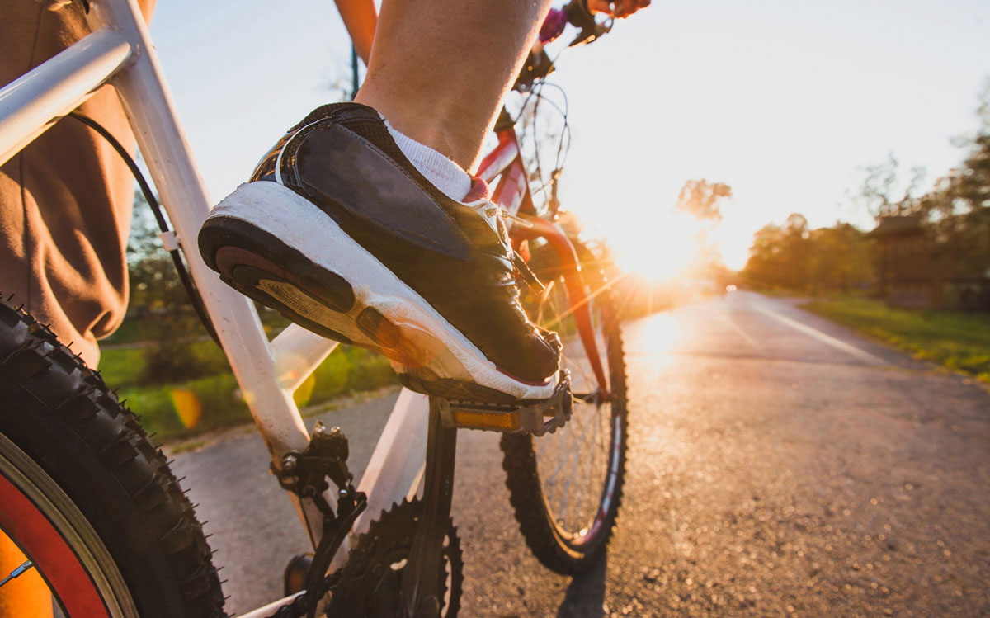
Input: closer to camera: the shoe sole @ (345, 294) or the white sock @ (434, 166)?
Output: the shoe sole
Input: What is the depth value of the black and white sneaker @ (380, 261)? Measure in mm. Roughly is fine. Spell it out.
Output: three hundred eighty-two millimetres
